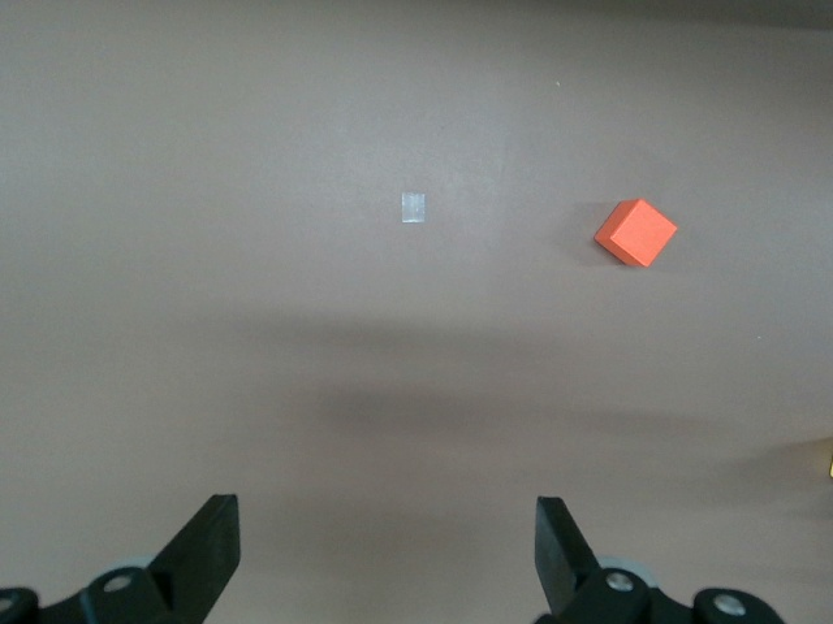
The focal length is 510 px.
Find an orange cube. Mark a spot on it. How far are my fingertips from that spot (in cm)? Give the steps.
Where the fingertips would meet: pixel (388, 508), depth ≈ 16.4 cm
Orange cube: pixel (637, 233), depth ≈ 49.5 cm
Forward = object depth − fingertip depth = 49.5 − 16.4 = 33.1 cm
Right of the fingertips ≈ 22.4 cm
Down from the fingertips ≈ -14.5 cm
Total distance = √(forward² + right² + down²) = √(33.1² + 22.4² + (-14.5)²) = 42.5 cm
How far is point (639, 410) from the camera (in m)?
0.574
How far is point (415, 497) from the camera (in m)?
0.587
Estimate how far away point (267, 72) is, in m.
0.513
